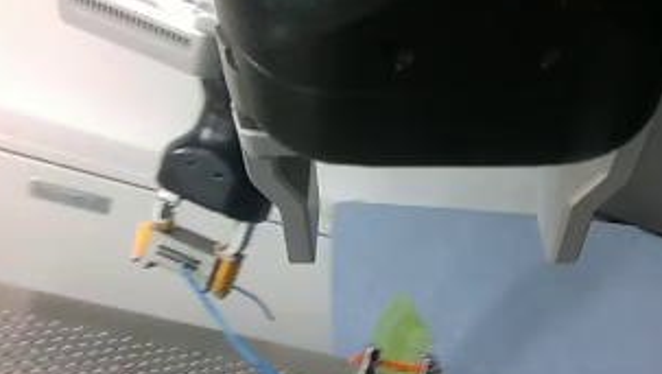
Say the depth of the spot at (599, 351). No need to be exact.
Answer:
The camera is 0.93 m from the spot at (599, 351).
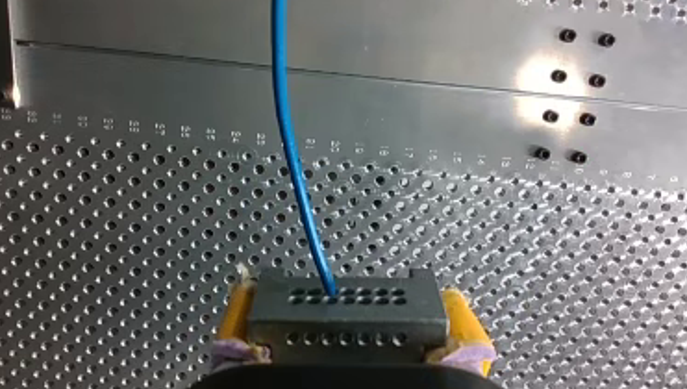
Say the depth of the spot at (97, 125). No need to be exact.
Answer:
The camera is 0.44 m from the spot at (97, 125).
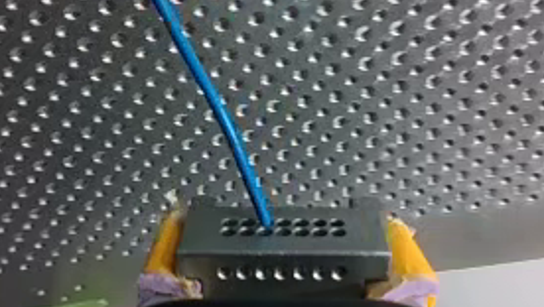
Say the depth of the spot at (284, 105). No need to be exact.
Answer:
The camera is 0.37 m from the spot at (284, 105).
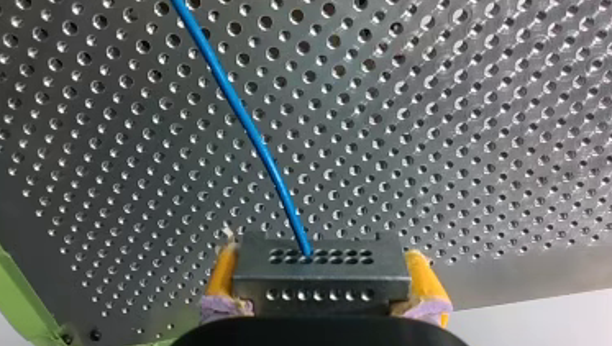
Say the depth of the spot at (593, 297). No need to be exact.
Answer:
The camera is 0.46 m from the spot at (593, 297).
